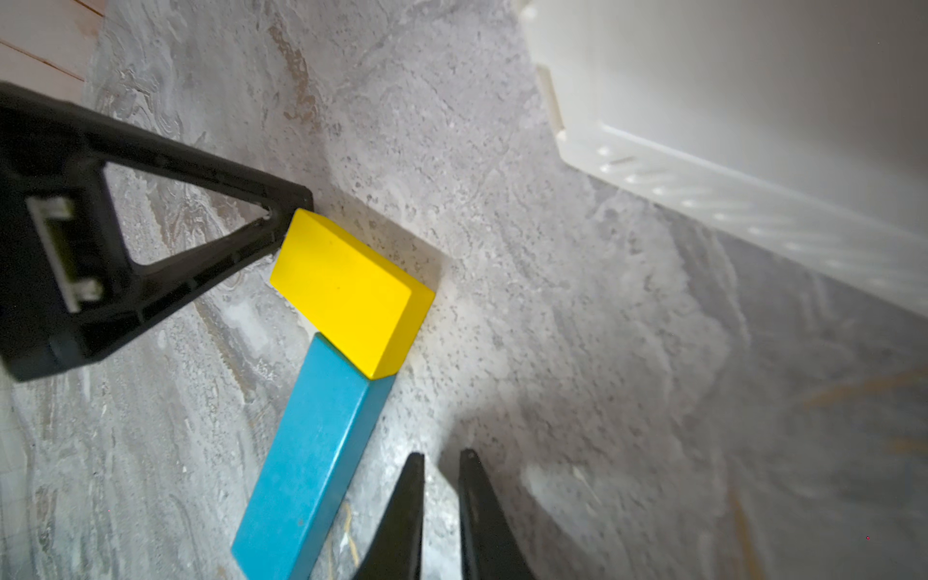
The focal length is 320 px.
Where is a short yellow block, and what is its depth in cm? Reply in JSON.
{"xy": [346, 291], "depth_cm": 10.4}
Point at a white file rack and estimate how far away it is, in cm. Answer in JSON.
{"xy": [752, 201], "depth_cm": 7.1}
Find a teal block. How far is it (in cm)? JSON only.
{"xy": [310, 453], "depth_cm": 10.7}
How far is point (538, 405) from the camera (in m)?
0.090
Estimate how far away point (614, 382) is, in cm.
8.2
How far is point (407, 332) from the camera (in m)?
0.101
